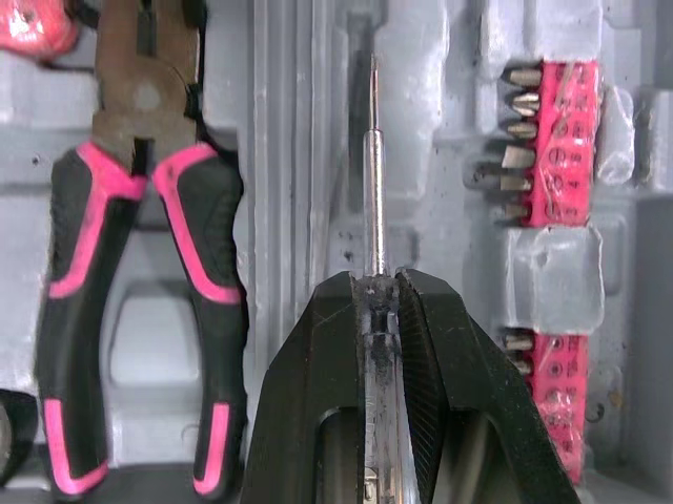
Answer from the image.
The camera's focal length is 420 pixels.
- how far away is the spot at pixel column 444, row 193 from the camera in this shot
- 126 mm.
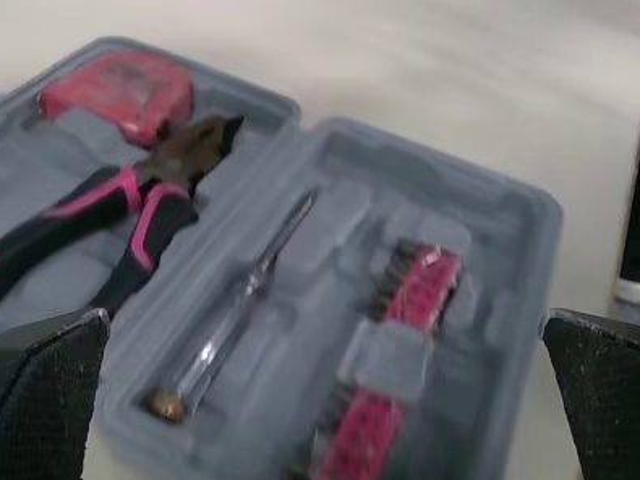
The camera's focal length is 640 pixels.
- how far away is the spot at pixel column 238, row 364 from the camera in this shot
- 214 mm.
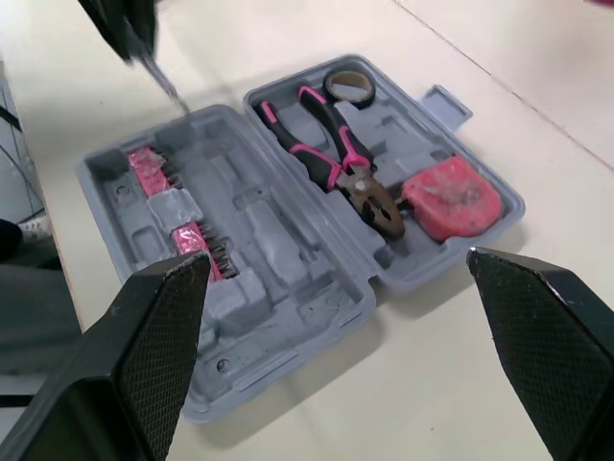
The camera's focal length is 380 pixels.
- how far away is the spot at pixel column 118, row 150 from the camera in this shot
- 268 mm.
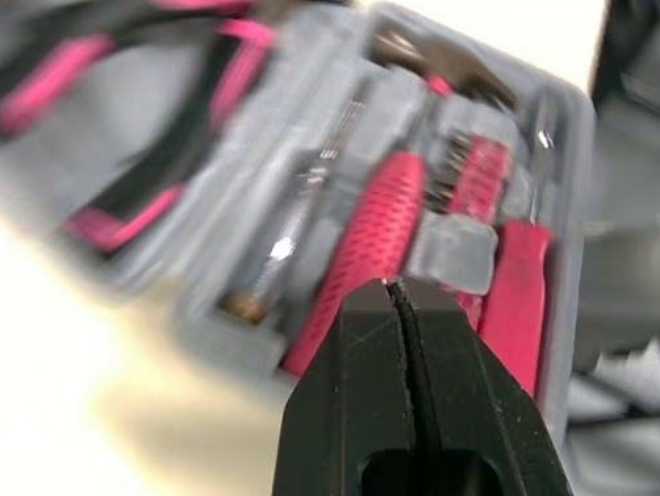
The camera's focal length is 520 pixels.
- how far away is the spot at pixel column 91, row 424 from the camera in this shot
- 140 mm.
